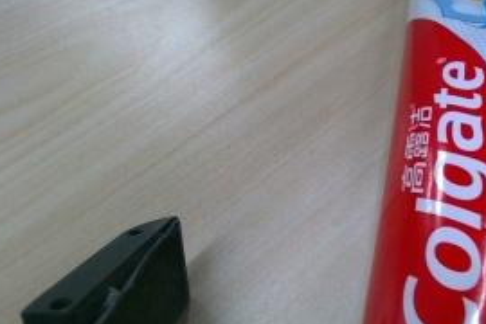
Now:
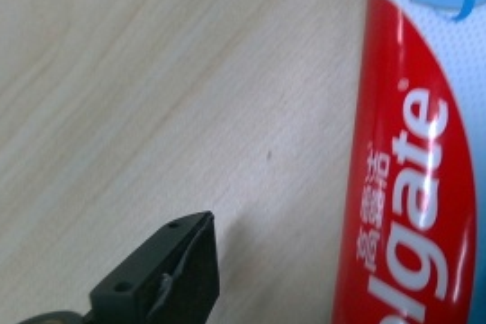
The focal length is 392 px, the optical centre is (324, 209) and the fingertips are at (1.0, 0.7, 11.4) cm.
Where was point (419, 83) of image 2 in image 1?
[456, 58]
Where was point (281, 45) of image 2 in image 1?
[331, 73]
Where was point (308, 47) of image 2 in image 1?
[355, 76]
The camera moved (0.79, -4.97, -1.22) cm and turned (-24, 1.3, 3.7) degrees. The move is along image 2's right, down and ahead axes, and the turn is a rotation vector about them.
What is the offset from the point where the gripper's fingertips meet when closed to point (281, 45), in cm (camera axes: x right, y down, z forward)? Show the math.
In image 1: (331, 73)
Lens distortion: small
With the camera's turn undone = (331, 73) rotated by (24, -1.3, -3.7) degrees = (305, -158)
Shift in y = -158 - 45 = -203 px
Pixels from centre = -158 - 209 = -367 px
Depth = (focal length * move down - pixels from centre * move ahead) / shift = (392 * (-4.97) - (-367) * (-1.22)) / (-203) = (-1948.24 - 447.74) / (-203) = -2395.98 / (-203) = 11.8 cm
Right of the camera = (x - centre x) * depth / focal length = (281 - 324) * 11.8 / 392 = -1.3 cm
Down from the camera = (y - centre y) * depth / focal length = (45 - 209) * 11.8 / 392 = -4.9 cm
Offset = (right, down, depth) - fingertips = (-1.3, -4.9, 11.8) - (1.0, 0.7, 11.4) = (-2.3, -5.6, 0.4) cm
Would the fingertips close on that exact spot? no
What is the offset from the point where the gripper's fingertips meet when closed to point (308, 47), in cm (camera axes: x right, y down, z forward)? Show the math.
In image 1: (355, 76)
Lens distortion: small
With the camera's turn undone = (355, 76) rotated by (24, -1.3, -3.7) degrees = (336, -155)
Shift in y = -155 - 47 = -202 px
Pixels from centre = -155 - 209 = -364 px
Depth = (focal length * move down - pixels from centre * move ahead) / shift = (392 * (-4.97) - (-364) * (-1.22)) / (-202) = (-1948.24 - 444.08) / (-202) = -2392.32 / (-202) = 11.8 cm
Right of the camera = (x - centre x) * depth / focal length = (308 - 324) * 11.8 / 392 = -0.5 cm
Down from the camera = (y - centre y) * depth / focal length = (47 - 209) * 11.8 / 392 = -4.9 cm
Offset = (right, down, depth) - fingertips = (-0.5, -4.9, 11.8) - (1.0, 0.7, 11.4) = (-1.5, -5.6, 0.4) cm
Would the fingertips close on that exact spot? no
